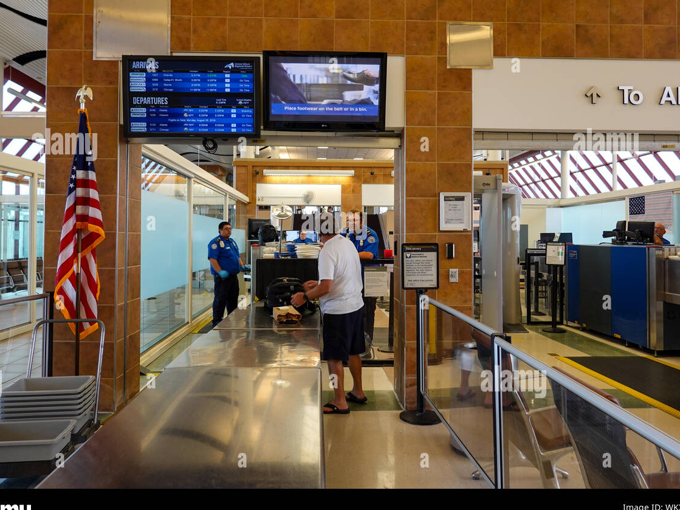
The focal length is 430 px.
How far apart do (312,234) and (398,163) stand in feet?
14.5

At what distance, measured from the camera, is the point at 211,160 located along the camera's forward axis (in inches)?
901

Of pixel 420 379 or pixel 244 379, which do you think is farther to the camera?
pixel 420 379

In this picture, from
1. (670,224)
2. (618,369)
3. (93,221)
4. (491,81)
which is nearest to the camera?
(93,221)

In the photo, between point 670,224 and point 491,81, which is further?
point 670,224

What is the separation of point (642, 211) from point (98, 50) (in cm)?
1359

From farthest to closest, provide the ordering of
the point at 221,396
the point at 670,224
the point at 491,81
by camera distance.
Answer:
1. the point at 670,224
2. the point at 491,81
3. the point at 221,396

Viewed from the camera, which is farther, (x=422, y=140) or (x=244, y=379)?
(x=422, y=140)

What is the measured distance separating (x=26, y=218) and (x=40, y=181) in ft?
3.19

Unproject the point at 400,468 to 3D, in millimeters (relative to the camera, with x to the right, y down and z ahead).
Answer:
(414, 1461, 2978)

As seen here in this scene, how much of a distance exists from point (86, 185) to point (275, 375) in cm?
243

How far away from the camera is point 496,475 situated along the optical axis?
2.12 m

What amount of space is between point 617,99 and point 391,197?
33.2 feet

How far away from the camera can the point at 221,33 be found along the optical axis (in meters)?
3.93

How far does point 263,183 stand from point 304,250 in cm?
1022

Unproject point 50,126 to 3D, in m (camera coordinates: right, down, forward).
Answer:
(-2.56, -1.14, 3.77)

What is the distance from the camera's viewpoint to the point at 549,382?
1697mm

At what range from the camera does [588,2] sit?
13.4 ft

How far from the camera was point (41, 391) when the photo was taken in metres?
2.53

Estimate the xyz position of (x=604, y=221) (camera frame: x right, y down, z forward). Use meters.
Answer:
(8.59, -1.09, 14.15)

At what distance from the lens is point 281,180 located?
14583 mm

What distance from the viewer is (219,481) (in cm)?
128

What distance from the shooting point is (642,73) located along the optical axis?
13.6ft
